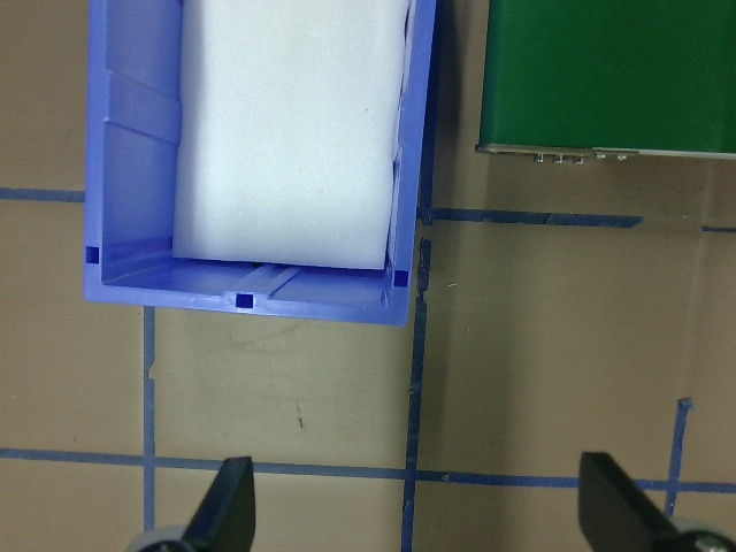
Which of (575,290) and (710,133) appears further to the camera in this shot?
(575,290)

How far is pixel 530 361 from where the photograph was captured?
47.3cm

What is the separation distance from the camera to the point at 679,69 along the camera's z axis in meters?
0.374

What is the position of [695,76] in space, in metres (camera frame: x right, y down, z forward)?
(0.227, -0.141, 0.374)

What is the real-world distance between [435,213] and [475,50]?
138mm

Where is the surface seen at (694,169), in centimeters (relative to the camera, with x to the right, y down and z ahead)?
(27.1, -9.0, 44.8)

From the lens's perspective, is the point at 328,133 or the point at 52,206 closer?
the point at 328,133

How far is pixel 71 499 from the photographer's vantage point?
1.655 feet

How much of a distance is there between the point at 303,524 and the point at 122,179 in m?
0.348

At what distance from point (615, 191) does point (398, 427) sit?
0.920 feet

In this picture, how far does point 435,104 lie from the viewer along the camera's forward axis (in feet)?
1.468

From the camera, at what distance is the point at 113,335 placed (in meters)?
0.482

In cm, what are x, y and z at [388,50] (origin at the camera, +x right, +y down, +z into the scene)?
(1.2, -17.6, 41.2)

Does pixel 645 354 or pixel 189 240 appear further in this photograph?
pixel 645 354

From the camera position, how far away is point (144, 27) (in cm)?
36.0

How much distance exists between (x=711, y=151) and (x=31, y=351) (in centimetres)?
58.5

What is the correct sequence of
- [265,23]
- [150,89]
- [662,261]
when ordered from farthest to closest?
[662,261]
[265,23]
[150,89]

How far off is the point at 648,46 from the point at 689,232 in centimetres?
16.8

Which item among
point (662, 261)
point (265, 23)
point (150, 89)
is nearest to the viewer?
point (150, 89)

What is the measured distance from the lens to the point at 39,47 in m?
0.451

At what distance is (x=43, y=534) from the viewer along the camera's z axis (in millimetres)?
510

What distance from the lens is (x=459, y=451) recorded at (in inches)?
19.13

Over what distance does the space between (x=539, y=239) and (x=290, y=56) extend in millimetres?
255
